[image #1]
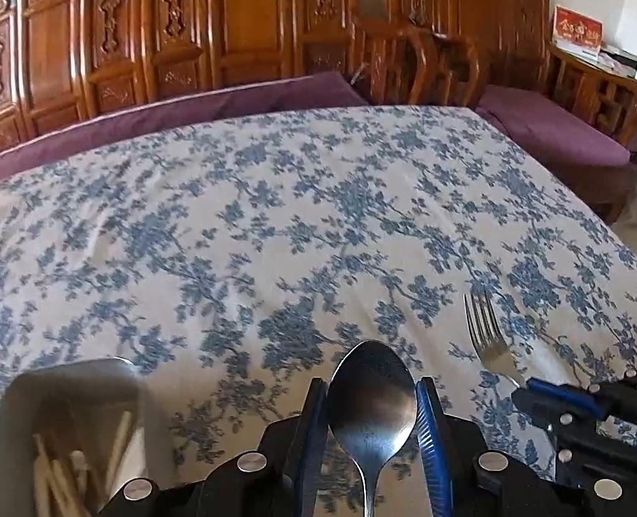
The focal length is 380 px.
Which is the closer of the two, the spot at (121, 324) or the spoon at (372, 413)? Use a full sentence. Between the spot at (121, 324) and the spoon at (372, 413), the one closer to the camera is the spoon at (372, 413).
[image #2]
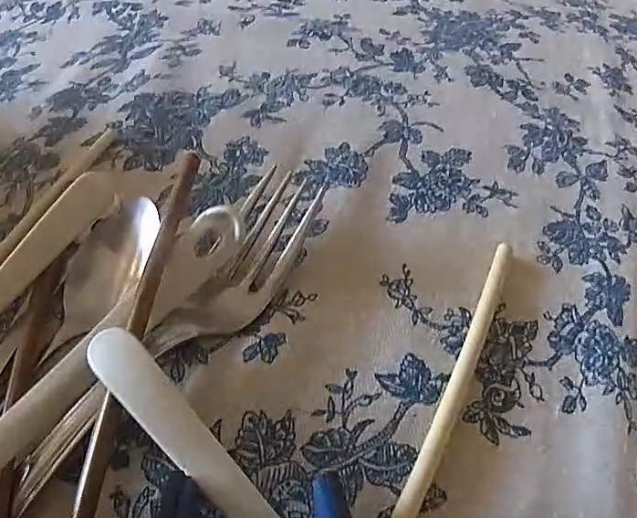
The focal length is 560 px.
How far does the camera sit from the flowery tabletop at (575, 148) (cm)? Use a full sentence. The flowery tabletop at (575, 148) has a depth from the camera of 23.9 cm.
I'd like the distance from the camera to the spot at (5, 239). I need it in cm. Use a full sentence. Seen from the camera, the spot at (5, 239) lies at a depth of 18.0 cm.
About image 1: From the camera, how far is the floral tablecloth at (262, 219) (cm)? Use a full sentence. The distance from the camera to the floral tablecloth at (262, 219) comes out to 39.8 cm.
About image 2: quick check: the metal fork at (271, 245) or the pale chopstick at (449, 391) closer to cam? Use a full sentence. Of the metal fork at (271, 245) and the pale chopstick at (449, 391), nearest the camera position is the pale chopstick.
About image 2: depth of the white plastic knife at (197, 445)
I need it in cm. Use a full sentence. The distance from the camera to the white plastic knife at (197, 445) is 11.7 cm.
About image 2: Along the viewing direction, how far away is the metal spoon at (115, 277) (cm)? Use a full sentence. The metal spoon at (115, 277) sits 16.2 cm from the camera.
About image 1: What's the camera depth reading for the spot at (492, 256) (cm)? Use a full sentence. Looking through the camera, the spot at (492, 256) is about 35.5 cm away.
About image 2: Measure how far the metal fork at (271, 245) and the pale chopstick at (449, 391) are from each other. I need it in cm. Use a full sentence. The 3D distance between the metal fork at (271, 245) and the pale chopstick at (449, 391) comes to 7.4 cm.
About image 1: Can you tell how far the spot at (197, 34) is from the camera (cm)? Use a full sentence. The spot at (197, 34) sits 103.4 cm from the camera.
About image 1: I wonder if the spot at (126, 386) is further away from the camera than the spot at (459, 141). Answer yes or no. no
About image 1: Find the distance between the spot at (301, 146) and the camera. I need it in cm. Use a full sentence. Relative to the camera, the spot at (301, 146) sits at a depth of 52.7 cm.
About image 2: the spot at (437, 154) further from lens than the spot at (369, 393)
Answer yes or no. yes
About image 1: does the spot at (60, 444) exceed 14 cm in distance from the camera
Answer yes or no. yes
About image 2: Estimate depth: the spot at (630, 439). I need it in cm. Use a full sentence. The depth of the spot at (630, 439) is 14.1 cm.
